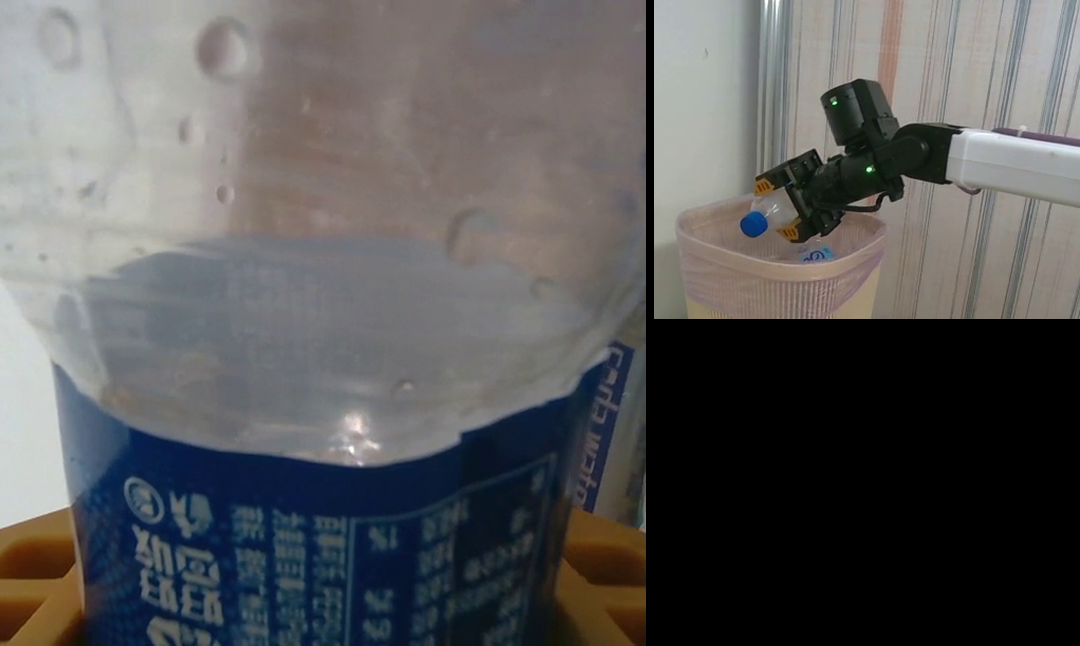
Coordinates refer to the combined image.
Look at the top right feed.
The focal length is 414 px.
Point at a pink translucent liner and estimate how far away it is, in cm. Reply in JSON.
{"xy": [776, 272], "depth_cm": 44.3}
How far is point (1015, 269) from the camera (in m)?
0.752
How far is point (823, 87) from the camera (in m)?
0.823
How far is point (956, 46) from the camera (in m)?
0.709
